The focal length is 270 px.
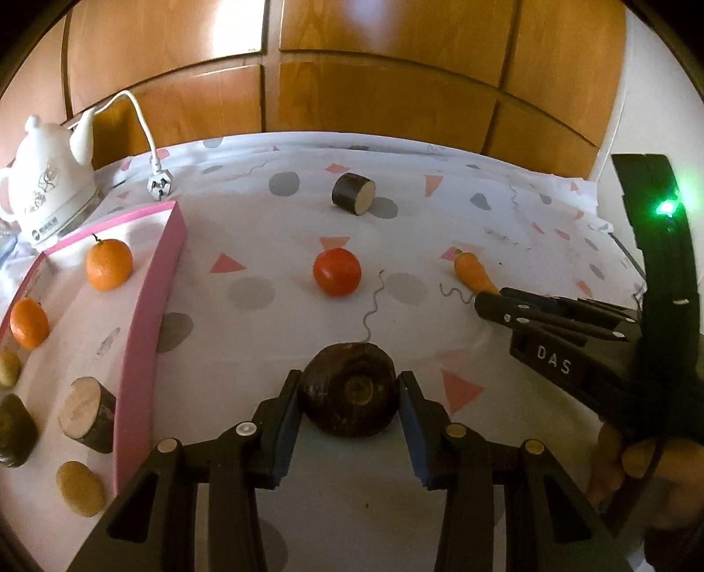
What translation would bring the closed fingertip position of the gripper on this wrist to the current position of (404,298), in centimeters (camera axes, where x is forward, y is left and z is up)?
(4.3, -3.6, 4.0)

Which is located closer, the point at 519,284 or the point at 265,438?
the point at 265,438

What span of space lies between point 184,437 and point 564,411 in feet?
0.707

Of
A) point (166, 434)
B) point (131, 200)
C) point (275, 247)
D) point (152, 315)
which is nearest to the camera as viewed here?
point (166, 434)

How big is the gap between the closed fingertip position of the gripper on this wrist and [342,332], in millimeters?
28

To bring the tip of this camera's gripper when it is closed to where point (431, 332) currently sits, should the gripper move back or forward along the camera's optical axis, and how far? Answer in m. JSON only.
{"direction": "forward", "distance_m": 0.026}

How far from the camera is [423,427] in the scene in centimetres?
7.9

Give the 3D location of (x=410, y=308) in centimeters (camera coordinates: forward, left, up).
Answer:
(16.8, -3.9, -0.1)

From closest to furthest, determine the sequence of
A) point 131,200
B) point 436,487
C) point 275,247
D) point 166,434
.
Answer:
point 436,487
point 166,434
point 275,247
point 131,200

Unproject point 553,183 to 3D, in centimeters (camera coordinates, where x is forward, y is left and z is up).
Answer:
(38.9, -41.5, 24.9)

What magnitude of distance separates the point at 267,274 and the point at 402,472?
141 mm

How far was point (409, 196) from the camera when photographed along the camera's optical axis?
26.9 centimetres

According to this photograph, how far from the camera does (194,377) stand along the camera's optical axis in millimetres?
117

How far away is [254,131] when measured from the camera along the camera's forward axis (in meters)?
0.329

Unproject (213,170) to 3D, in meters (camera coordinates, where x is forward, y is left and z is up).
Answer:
(0.287, 0.177, 0.176)

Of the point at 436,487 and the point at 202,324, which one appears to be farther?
the point at 202,324

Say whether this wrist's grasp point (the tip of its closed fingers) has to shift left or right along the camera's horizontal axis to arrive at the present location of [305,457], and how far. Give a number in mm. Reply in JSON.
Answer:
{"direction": "left", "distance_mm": 19}

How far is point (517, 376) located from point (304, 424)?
12.6cm

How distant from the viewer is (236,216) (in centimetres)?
21.4

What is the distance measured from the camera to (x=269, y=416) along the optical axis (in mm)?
83

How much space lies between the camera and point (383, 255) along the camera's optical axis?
0.202m

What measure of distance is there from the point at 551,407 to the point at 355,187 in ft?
0.740

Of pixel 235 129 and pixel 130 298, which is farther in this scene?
pixel 235 129

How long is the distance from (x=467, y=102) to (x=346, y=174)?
0.315 m

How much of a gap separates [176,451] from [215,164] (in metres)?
0.364

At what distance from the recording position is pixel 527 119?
13.28 inches

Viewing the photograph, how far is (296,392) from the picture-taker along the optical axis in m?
0.102
